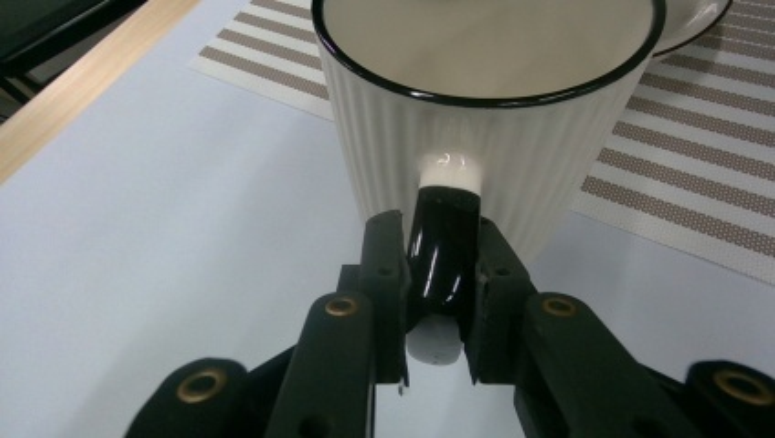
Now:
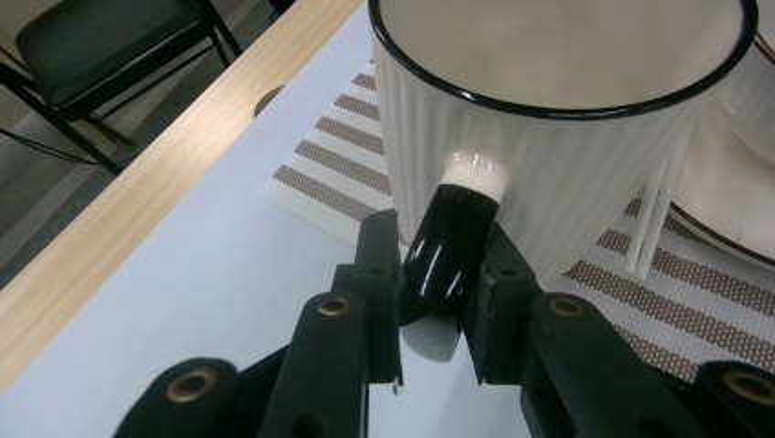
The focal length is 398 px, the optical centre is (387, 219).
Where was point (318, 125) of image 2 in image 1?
[238, 18]
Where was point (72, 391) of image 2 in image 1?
[34, 205]
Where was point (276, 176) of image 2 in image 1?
[202, 54]
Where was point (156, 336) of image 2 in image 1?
[103, 165]
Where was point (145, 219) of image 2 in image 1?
[91, 100]
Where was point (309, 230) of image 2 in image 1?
[227, 87]
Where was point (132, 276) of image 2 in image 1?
[81, 129]
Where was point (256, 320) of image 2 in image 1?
[184, 146]
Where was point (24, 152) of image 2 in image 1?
out of view
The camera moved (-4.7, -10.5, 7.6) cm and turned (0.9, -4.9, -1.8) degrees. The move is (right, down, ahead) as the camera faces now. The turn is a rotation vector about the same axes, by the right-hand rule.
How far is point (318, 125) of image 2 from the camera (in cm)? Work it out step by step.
In image 1: (238, 18)
Lens distortion: small
Without the rotation = (238, 18) rotated by (-0.9, 4.9, 1.8) degrees = (283, 27)
Shift in y = 27 - 125 = -98 px
Pixels from centre = 27 - 219 = -192 px
Depth = (focal length * move down - pixels from centre * move ahead) / shift = (398 * (-10.5) - (-192) * 7.6) / (-98) = (-4179 - (-1459.2)) / (-98) = -2719.8 / (-98) = 27.8 cm
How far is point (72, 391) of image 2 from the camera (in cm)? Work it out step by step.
In image 1: (34, 205)
Lens distortion: small
Without the rotation = (34, 205) rotated by (-0.9, 4.9, 1.8) degrees = (91, 202)
Shift in y = 202 - 391 = -189 px
Pixels from centre = 202 - 219 = -17 px
Depth = (focal length * move down - pixels from centre * move ahead) / shift = (398 * (-10.5) - (-17) * 7.6) / (-189) = (-4179 - (-129.2)) / (-189) = -4049.8 / (-189) = 21.4 cm
